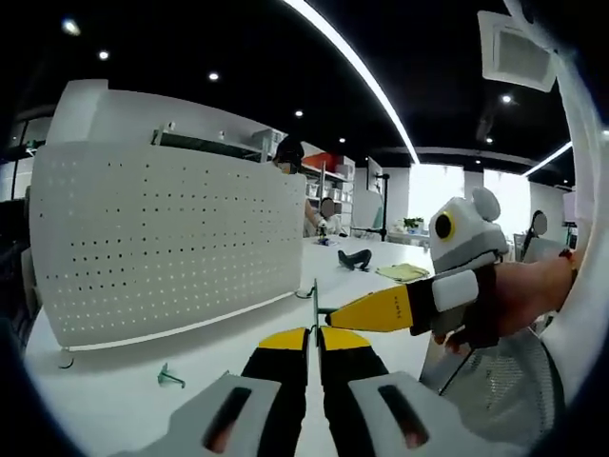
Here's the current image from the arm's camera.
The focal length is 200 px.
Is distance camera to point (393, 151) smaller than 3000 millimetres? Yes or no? No.
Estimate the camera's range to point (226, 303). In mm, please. 430 millimetres.
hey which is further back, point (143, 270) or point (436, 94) Point (436, 94).
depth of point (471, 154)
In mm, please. 3699 millimetres.
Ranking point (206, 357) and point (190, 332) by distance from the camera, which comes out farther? Point (190, 332).
